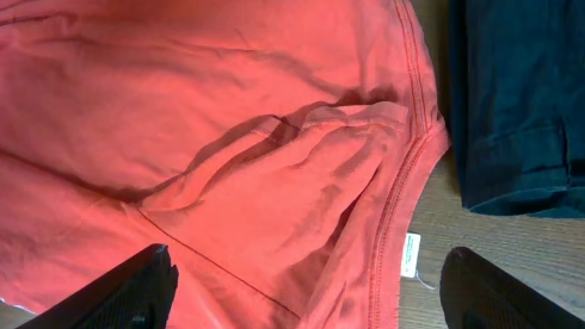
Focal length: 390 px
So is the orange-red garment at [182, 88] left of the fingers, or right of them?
Pretty sure it's left.
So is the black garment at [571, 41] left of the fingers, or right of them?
Pretty sure it's right.
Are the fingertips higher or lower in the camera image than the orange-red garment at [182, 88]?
In the camera image, the fingertips appear lower than the orange-red garment at [182, 88].
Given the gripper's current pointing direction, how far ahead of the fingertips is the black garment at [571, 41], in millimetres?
186 millimetres along the approach axis.
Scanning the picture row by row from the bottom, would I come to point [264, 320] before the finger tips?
Yes.
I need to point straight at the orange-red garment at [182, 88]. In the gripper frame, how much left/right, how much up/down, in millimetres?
Shift 111 millimetres to the left and 42 millimetres down.
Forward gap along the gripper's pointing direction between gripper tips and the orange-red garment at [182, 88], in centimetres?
It's 25.1 centimetres.
